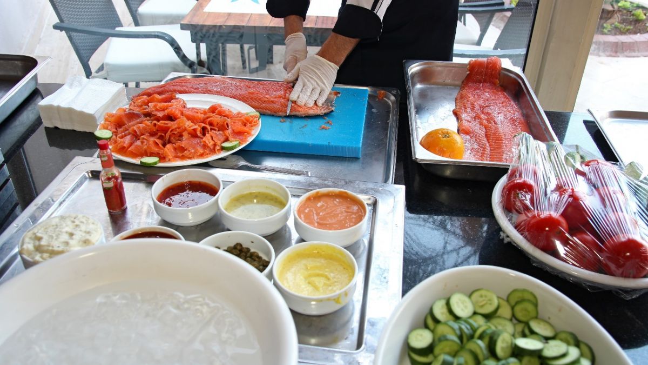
the small white ceramic bowl at [315, 300] width (real) = 0.11 m
the metal serving pan at [439, 113] width (real) = 0.27 m
physical length of the whole salmon fillet at [246, 93] = 0.47 m
the stainless steel tray at [344, 165] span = 0.52 m
camera proximity the small white ceramic bowl at [315, 300] vs the stainless steel tray at [344, 165] = The small white ceramic bowl
